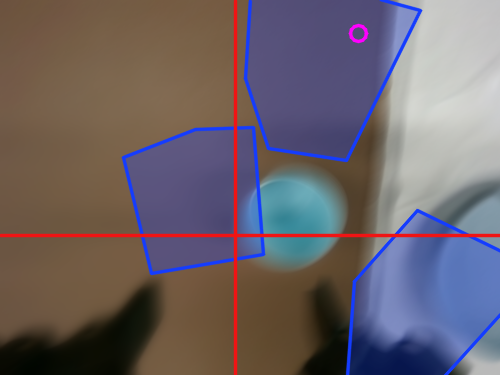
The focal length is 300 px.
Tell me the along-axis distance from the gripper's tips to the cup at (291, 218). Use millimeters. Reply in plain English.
155 mm in the pointing direction.

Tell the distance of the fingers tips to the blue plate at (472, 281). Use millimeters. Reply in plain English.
Around 300 mm to the blue plate at (472, 281).

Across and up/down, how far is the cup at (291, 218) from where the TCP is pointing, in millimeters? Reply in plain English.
51 mm right and 19 mm up should do it.

